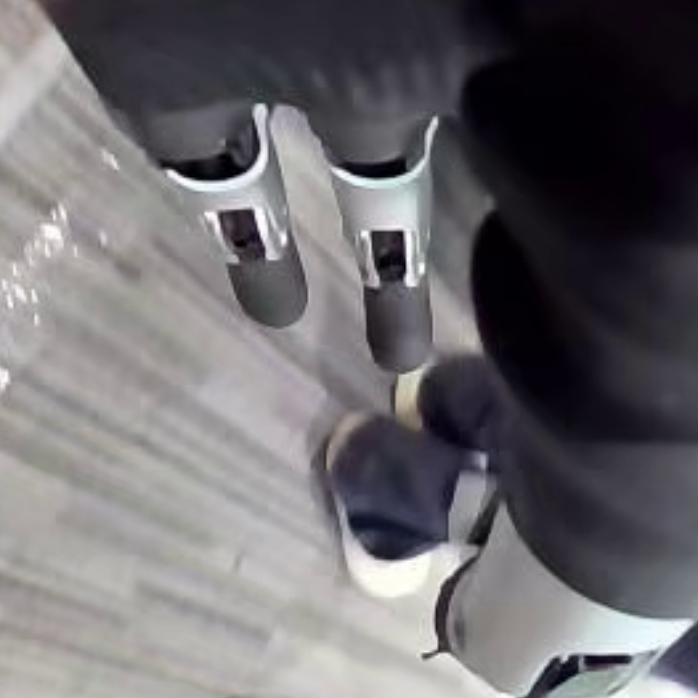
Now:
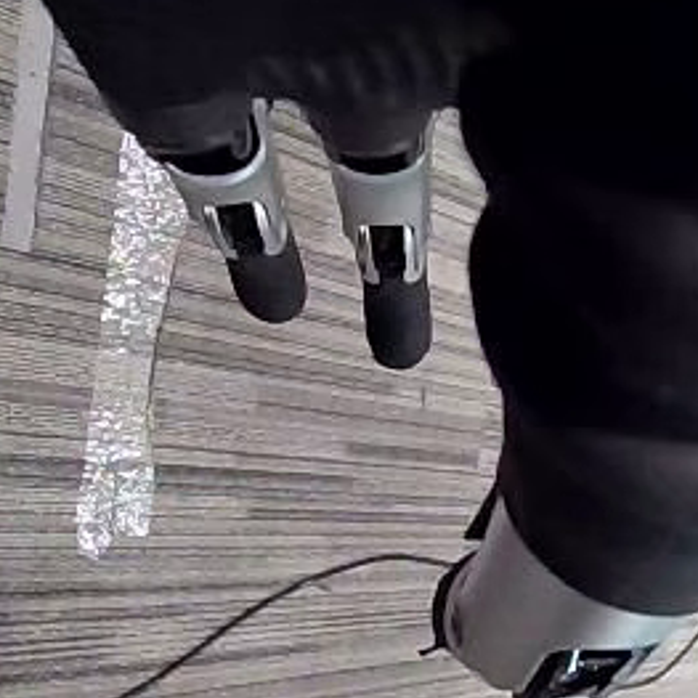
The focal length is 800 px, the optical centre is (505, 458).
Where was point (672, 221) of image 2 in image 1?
on the gripper
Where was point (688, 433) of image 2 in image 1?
on the gripper
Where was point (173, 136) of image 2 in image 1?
on the gripper
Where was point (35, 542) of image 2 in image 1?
out of view
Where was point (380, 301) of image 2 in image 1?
on the gripper
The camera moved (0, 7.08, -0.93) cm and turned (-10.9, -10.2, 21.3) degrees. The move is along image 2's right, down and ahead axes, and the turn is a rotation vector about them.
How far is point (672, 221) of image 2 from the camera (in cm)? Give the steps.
In image 1: it moves with the camera, so can't triangulate
Estimated depth ~ 6.1 cm
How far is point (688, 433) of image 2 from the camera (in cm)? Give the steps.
In image 1: it moves with the camera, so can't triangulate
Estimated depth ~ 7.2 cm
